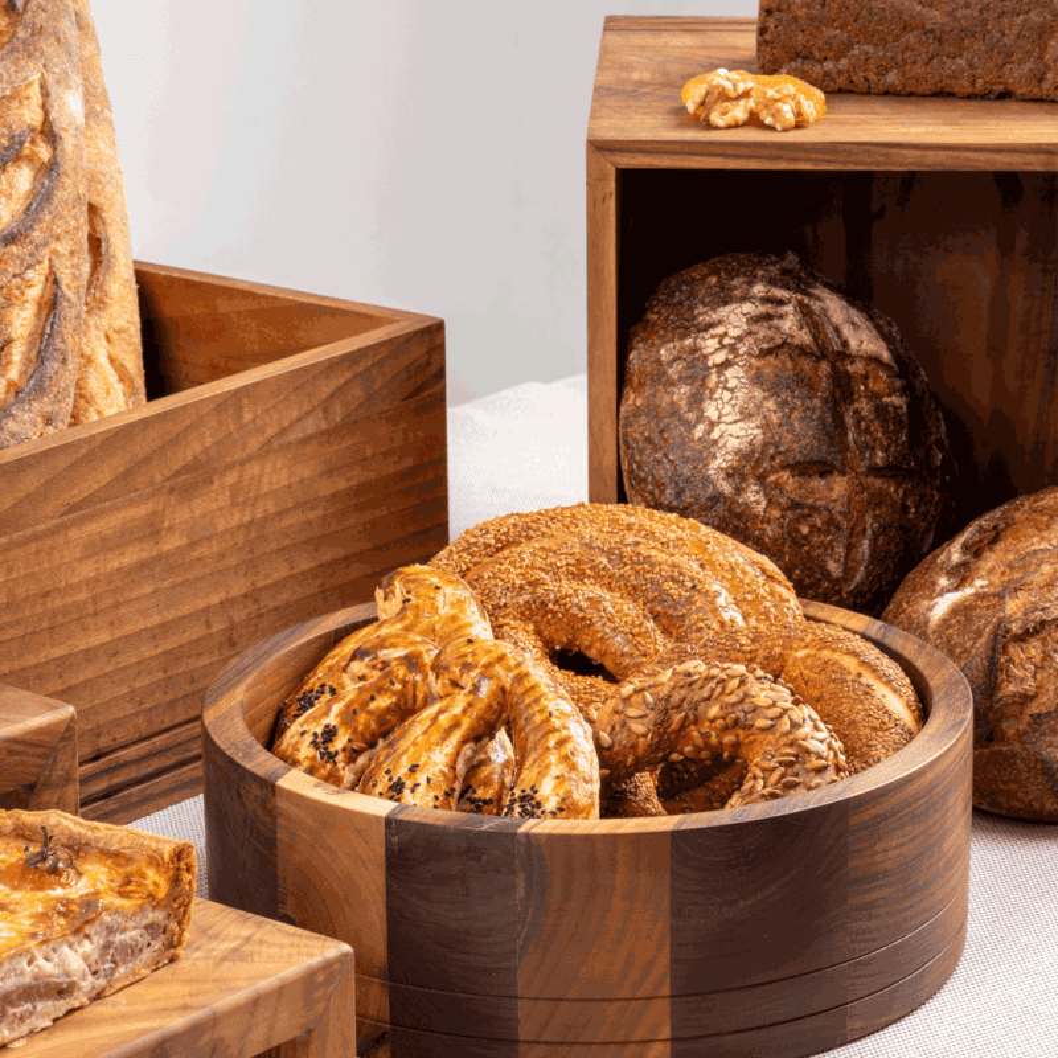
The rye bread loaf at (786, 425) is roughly 160 mm across.
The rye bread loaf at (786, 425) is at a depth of 947 mm.
